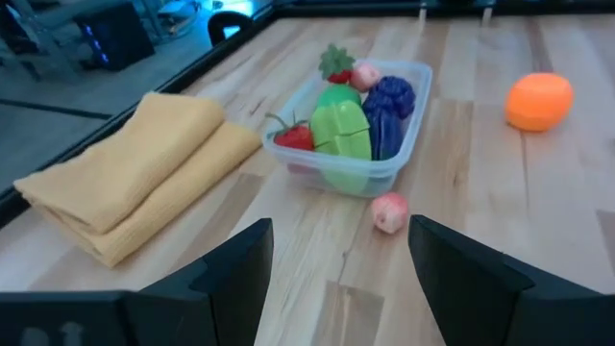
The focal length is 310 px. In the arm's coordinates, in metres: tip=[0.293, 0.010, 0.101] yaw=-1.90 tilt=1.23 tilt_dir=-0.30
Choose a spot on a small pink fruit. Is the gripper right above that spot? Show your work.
Small pink fruit: pixel (389, 206)
Where the gripper would land: below the picture
Offset right in the picture ≈ 0.040 m
Offset up in the picture ≈ 0.091 m
Picture right, in the arm's axes = (cos(yaw), sin(yaw)) = (cos(-1.90), sin(-1.90)) = (-0.323, -0.946)
Picture up, in the arm's axes = (-sin(yaw), cos(yaw)) = (0.946, -0.323)
Move = offset right · picture right + offset up · picture up = 0.040 · (-0.323, -0.946) + 0.091 · (0.946, -0.323) = (0.073, -0.067) m
Goal = tip + move = (0.293, 0.010) + (0.073, -0.067) = (0.366, -0.057) m
Length of the move = √(0.073² + (-0.067)²) = 0.099 m
Lined up (within 0.02 m)? 0.099 ≥ 0.02, so no
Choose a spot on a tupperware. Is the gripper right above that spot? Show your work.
Tupperware: pixel (356, 177)
Where the gripper would land: below the picture
Offset right in the picture ≈ 0.018 m
Offset up in the picture ≈ 0.113 m
Picture right, in the arm's axes = (cos(yaw), sin(yaw)) = (cos(-1.90), sin(-1.90)) = (-0.323, -0.946)
Picture up, in the arm's axes = (-sin(yaw), cos(yaw)) = (0.946, -0.323)
Move = offset right · picture right + offset up · picture up = 0.018 · (-0.323, -0.946) + 0.113 · (0.946, -0.323) = (0.101, -0.054) m
Goal = tip + move = (0.293, 0.010) + (0.101, -0.054) = (0.394, -0.044) m
Length of the move = √(0.101² + (-0.054)²) = 0.115 m
Lined up (within 0.02 m)? 0.115 ≥ 0.02, so no
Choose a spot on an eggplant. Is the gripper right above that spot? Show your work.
Eggplant: pixel (385, 123)
Where the gripper would land: below the picture
Offset right in the picture ≈ 0.052 m
Offset up in the picture ≈ 0.174 m
Picture right, in the arm's axes = (cos(yaw), sin(yaw)) = (cos(-1.90), sin(-1.90)) = (-0.323, -0.946)
Picture up, in the arm's axes = (-sin(yaw), cos(yaw)) = (0.946, -0.323)
Move = offset right · picture right + offset up · picture up = 0.052 · (-0.323, -0.946) + 0.174 · (0.946, -0.323) = (0.148, -0.105) m
Goal = tip + move = (0.293, 0.010) + (0.148, -0.105) = (0.441, -0.095) m
Length of the move = √(0.148² + (-0.105)²) = 0.181 m
Lined up (within 0.02 m)? 0.181 ≥ 0.02, so no
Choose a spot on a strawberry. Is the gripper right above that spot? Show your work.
Strawberry: pixel (336, 61)
Where the gripper would land: below the picture
Offset right in the picture ≈ 0.012 m
Offset up in the picture ≈ 0.252 m
Picture right, in the arm's axes = (cos(yaw), sin(yaw)) = (cos(-1.90), sin(-1.90)) = (-0.323, -0.946)
Picture up, in the arm's axes = (-sin(yaw), cos(yaw)) = (0.946, -0.323)
Move = offset right · picture right + offset up · picture up = 0.012 · (-0.323, -0.946) + 0.252 · (0.946, -0.323) = (0.235, -0.093) m
Goal = tip + move = (0.293, 0.010) + (0.235, -0.093) = (0.528, -0.083) m
Length of the move = √(0.235² + (-0.093)²) = 0.253 m
Lined up (within 0.02 m)? 0.253 ≥ 0.02, so no
